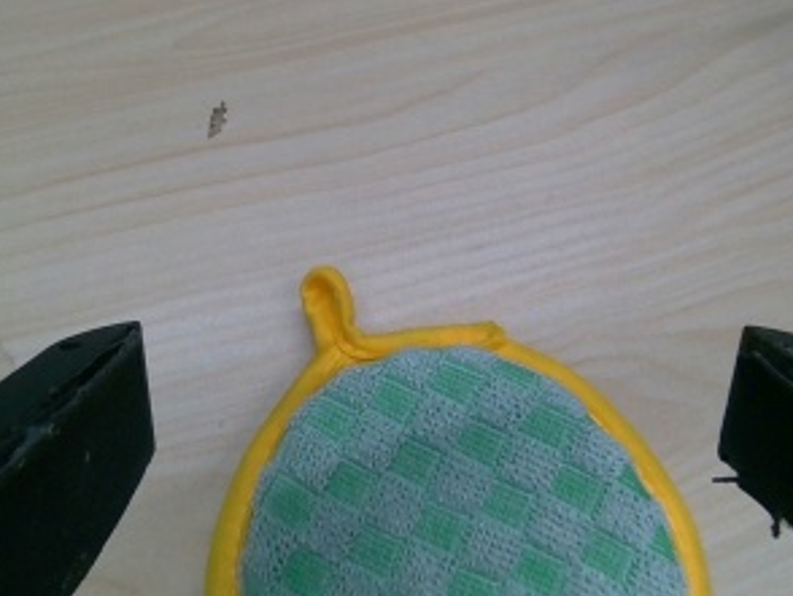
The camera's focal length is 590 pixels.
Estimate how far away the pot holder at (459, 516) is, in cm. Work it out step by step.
Real span ≈ 10.3 cm
Edges: (246, 451), (651, 451)
Span in pixels = 651 - 246 = 405 px
Distance = focal length × real span / span in pixels = 590 × 10.3 / 405 = 15.0 cm
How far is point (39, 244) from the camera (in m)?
0.193
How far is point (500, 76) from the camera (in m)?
0.222
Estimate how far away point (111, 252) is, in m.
0.192
